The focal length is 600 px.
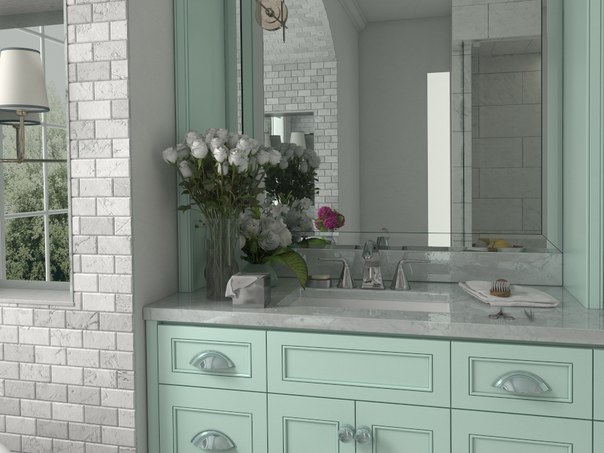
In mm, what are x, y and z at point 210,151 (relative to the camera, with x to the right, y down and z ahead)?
(-335, -276, 2195)

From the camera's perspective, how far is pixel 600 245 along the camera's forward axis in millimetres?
2059

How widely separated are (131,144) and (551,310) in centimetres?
152

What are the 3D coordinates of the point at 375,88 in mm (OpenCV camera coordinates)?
(320, -601, 2612)

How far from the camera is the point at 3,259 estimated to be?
2.40m

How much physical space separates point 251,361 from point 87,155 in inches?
35.9

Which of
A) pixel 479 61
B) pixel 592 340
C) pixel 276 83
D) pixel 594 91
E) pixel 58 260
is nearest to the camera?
pixel 592 340

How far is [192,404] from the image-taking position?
214 centimetres

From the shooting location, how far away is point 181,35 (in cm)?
234

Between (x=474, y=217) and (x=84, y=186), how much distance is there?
1.56 m

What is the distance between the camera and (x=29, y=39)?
7.54ft

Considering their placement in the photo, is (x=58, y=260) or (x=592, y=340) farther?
(x=58, y=260)

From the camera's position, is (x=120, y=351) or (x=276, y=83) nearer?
(x=120, y=351)

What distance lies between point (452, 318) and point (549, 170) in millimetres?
890

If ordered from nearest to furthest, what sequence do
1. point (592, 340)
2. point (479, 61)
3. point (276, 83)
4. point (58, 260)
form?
point (592, 340), point (58, 260), point (479, 61), point (276, 83)

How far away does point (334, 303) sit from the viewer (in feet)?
8.18

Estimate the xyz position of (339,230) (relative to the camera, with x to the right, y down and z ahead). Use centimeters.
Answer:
(17, 2, 270)

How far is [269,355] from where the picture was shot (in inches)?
81.1

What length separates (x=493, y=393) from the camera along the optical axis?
1902 millimetres

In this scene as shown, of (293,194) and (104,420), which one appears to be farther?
(293,194)

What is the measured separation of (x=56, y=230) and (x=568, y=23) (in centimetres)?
213

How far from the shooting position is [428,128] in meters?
2.57

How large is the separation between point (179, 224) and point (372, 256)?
0.77 metres
